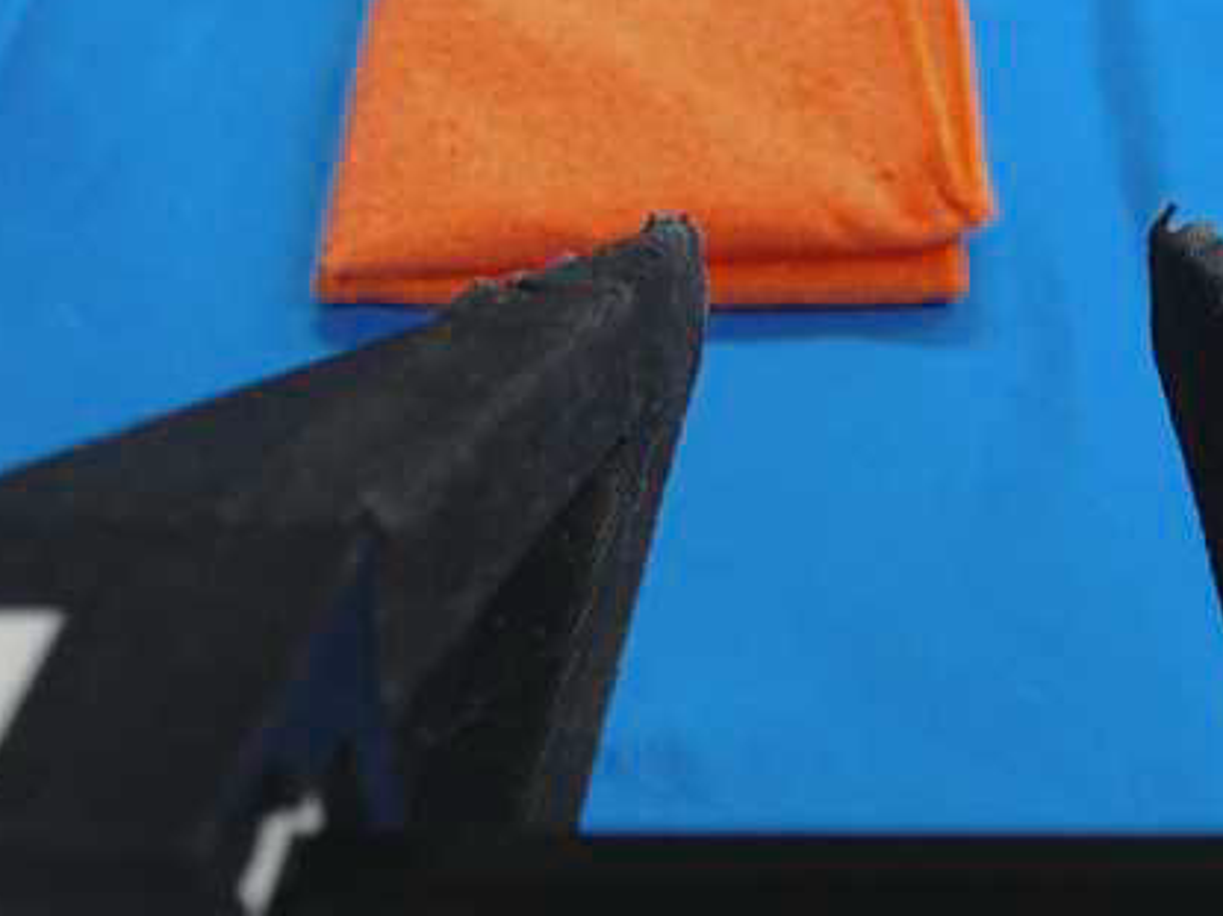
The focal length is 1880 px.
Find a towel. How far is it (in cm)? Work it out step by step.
Location: (652, 72)
Opposite edges: (354, 67), (973, 74)
Size in the image = sqrt((973 - 354)^2 + (74 - 67)^2) = 619 px
Actual size ≈ 14.8 cm
Depth = focal length * actual size / size in the image = 1880 * 14.8 / 619 = 44.9 cm
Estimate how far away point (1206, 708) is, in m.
0.354
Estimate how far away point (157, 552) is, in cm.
9.1
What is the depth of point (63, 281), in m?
0.411
